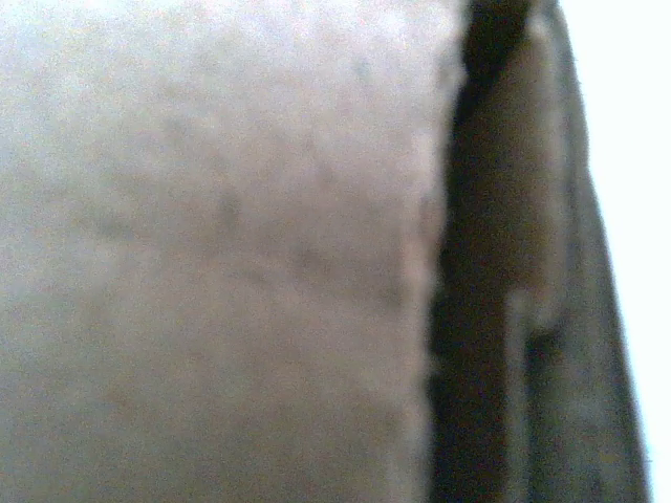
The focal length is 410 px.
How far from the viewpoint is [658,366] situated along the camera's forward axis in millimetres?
199

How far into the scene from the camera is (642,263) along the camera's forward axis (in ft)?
0.693

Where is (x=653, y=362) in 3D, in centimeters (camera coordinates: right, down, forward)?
(15.5, 5.2, 19.9)

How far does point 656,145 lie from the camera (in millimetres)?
230

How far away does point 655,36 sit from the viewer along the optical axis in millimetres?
248

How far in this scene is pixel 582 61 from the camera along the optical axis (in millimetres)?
236

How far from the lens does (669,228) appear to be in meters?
0.218

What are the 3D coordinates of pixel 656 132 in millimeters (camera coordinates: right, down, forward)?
(182, -70, 232)

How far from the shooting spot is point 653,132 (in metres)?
0.232

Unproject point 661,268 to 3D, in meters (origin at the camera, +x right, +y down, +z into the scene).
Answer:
(0.169, 0.007, 0.212)

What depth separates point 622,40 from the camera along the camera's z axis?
0.244 meters

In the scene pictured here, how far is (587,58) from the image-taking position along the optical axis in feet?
0.778
